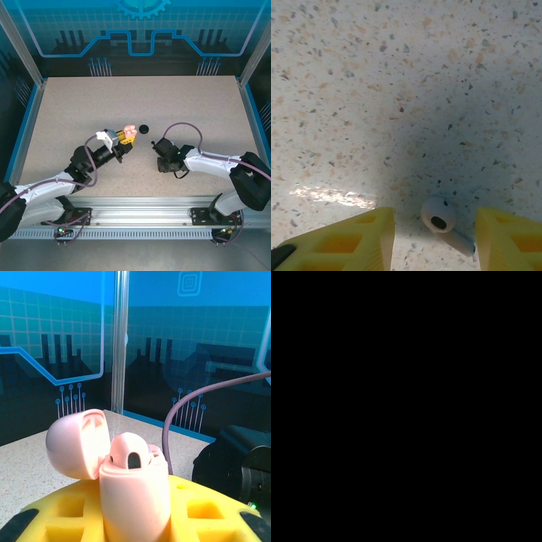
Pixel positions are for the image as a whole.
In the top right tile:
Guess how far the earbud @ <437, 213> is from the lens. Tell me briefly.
0.10 meters.
